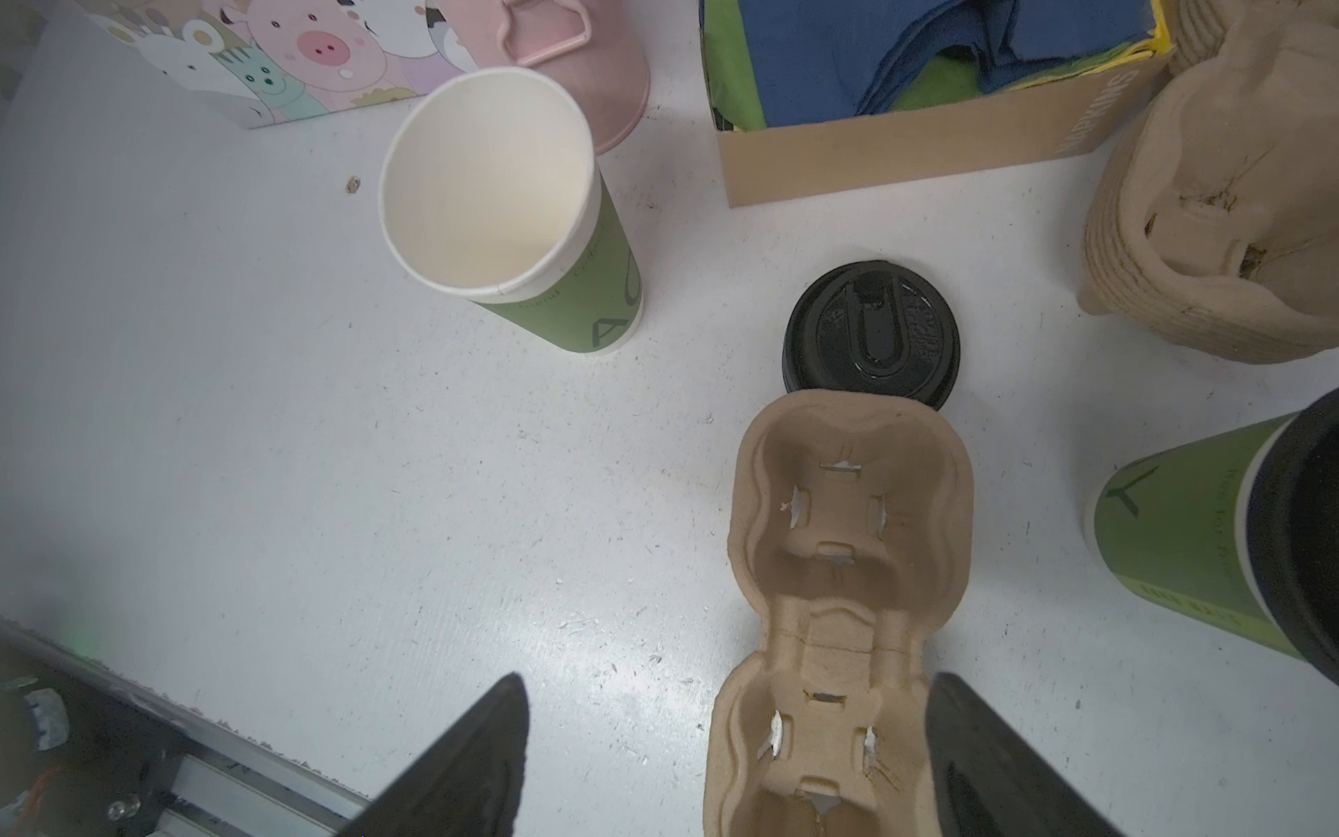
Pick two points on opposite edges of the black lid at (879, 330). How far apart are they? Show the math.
Actual span ≈ 8.1 cm
Edges: (788, 320), (959, 340)
Span in pixels = √((959 - 788)² + (340 - 320)²) = 172 px
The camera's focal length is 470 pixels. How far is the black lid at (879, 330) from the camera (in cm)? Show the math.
Depth = focal length · actual span / span in pixels = 470 · 8.1 / 172 = 22.1 cm
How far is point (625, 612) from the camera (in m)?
0.26
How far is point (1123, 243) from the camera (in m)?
0.19
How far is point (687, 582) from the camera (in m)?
0.25
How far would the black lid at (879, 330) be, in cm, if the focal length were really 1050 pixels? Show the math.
Depth = focal length · actual span / span in pixels = 1050 · 8.1 / 172 = 49.4 cm
